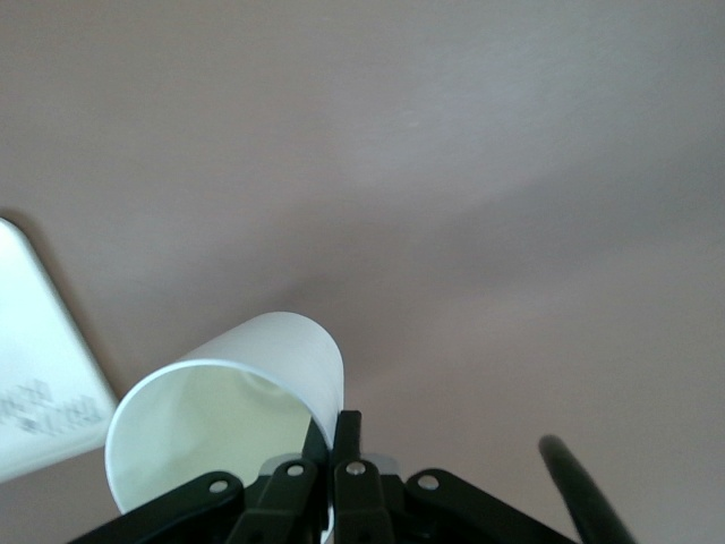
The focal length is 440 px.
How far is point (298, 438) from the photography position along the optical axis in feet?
0.653

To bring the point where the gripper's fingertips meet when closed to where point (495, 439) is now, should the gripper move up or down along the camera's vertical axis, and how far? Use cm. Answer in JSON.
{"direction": "down", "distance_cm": 8.1}

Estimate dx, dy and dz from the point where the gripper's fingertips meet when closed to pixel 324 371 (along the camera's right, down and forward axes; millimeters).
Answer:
(-5, -22, 5)

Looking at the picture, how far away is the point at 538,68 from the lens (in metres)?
0.306

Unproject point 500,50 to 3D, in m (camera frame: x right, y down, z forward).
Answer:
(0.095, -0.157, 0.306)

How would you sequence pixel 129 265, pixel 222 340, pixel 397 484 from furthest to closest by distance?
pixel 129 265 > pixel 222 340 > pixel 397 484

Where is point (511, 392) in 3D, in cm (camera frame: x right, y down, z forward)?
(12.1, 9.8, 36.0)

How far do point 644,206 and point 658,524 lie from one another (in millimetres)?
275

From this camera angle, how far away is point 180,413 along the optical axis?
16.7 centimetres

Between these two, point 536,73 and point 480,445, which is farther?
point 480,445

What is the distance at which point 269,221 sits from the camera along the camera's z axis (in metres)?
0.345

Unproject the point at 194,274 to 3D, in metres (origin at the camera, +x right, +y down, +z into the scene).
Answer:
(-0.140, 0.001, 0.359)

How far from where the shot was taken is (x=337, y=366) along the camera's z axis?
199mm

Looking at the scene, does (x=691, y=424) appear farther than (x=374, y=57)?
Yes

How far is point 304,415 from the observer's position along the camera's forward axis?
21.2 cm

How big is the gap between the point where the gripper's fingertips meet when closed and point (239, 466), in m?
0.047

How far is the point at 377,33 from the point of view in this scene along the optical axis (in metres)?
0.309

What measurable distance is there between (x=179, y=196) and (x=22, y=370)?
21.8cm

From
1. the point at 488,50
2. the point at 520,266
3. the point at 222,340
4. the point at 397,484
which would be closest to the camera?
the point at 397,484

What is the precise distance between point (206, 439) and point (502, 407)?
0.862 ft

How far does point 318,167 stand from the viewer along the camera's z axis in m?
0.333

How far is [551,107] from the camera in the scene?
0.311 metres

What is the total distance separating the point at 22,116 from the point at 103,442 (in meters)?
0.282

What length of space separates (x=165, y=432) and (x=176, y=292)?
0.228 meters

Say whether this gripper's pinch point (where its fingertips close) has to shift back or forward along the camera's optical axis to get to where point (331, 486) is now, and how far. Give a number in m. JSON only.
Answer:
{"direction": "back", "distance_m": 0.037}

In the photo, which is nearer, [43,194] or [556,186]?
[556,186]

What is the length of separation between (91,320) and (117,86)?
0.635ft
